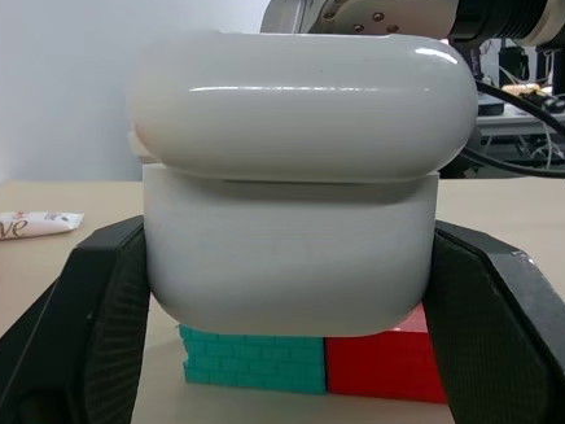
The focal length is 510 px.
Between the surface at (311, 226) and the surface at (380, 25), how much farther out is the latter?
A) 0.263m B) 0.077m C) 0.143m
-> C
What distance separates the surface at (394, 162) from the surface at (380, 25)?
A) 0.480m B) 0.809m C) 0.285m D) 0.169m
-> D
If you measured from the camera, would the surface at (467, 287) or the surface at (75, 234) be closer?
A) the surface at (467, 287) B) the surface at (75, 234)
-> A
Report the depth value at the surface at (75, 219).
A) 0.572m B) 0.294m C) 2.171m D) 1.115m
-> A
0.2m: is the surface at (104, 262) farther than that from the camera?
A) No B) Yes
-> A
